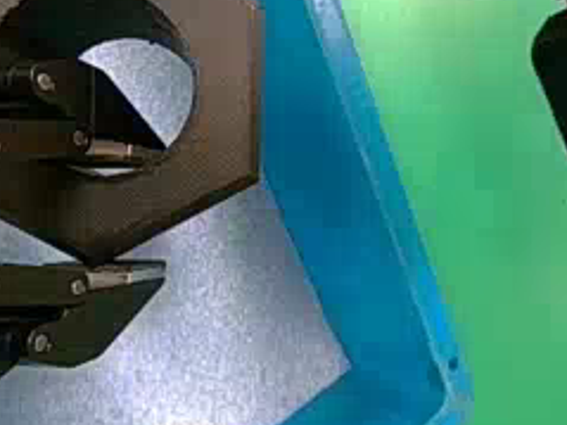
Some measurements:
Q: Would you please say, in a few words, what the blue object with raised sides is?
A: A blue bin or tray
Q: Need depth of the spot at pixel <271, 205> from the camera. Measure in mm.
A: 313 millimetres
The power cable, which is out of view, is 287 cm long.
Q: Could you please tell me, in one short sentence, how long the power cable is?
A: The power cable is 287 cm long.
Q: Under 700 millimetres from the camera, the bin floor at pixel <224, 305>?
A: yes
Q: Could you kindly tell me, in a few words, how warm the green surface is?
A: Sorry, the photo can't show that.
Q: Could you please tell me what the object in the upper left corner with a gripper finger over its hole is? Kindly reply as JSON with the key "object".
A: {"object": "brown hexagonal nut-shaped piece"}
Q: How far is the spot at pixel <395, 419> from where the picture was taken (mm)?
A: 270 millimetres
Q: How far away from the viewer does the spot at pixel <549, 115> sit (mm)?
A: 470 millimetres
